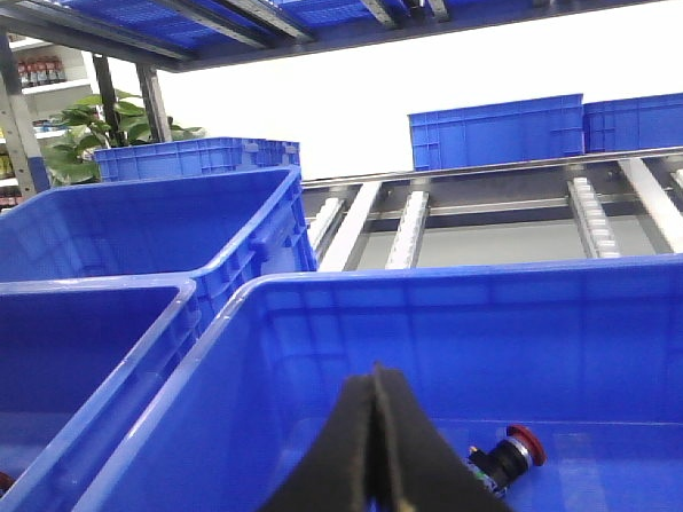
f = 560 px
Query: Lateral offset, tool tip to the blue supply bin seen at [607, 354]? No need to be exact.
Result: Estimate: 20 cm to the right.
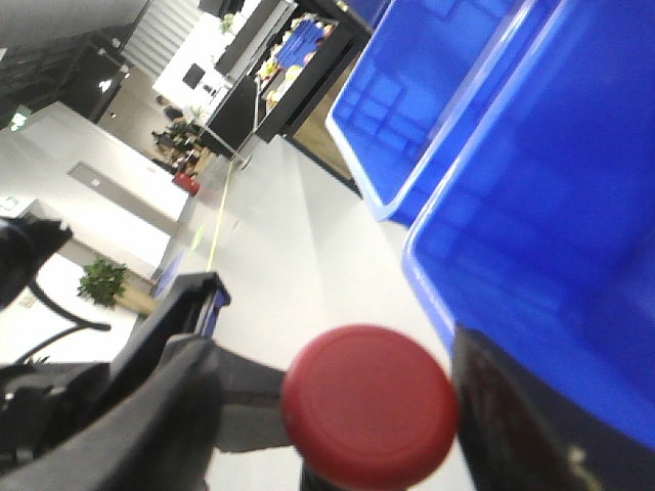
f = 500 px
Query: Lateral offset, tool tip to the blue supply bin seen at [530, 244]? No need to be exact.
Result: Estimate: 15 cm to the right.
